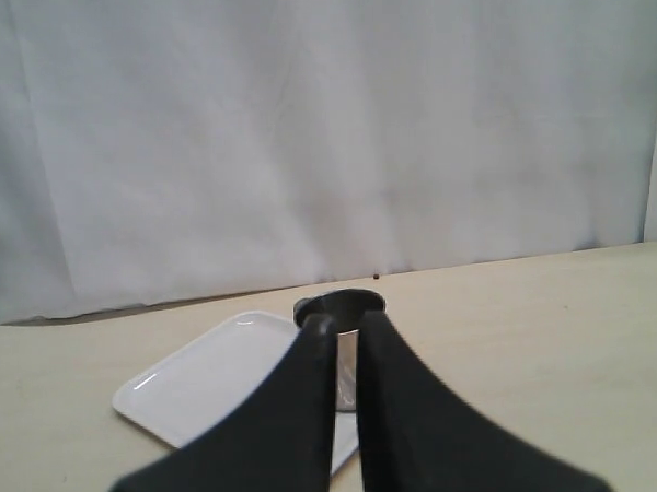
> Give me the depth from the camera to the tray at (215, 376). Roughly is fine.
56 centimeters
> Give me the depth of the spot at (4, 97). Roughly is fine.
65 centimeters
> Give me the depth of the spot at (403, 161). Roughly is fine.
67 centimeters
